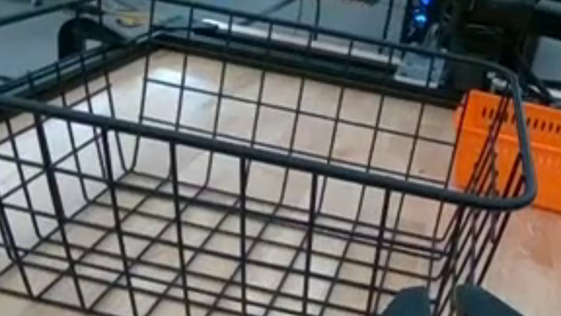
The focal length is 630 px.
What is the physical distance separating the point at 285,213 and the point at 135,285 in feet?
0.405

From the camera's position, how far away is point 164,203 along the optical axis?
17.46 inches

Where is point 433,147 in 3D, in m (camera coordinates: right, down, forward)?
(0.145, -0.010, 0.582)

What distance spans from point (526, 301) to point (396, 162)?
197 mm

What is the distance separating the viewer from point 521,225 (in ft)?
1.523

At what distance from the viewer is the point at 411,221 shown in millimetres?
450

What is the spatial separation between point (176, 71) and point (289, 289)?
1.319 feet

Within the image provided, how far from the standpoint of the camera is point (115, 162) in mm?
491

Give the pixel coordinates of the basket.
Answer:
[199,209]

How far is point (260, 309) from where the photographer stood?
0.346 m

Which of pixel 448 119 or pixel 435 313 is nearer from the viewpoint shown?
pixel 435 313

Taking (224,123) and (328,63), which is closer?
(224,123)

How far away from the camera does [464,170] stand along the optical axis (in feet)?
1.670

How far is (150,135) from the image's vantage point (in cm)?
24.5

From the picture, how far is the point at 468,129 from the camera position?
19.80 inches

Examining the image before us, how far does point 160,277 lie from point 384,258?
139 mm

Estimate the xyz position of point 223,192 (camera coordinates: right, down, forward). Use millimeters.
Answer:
(-39, 25, 466)
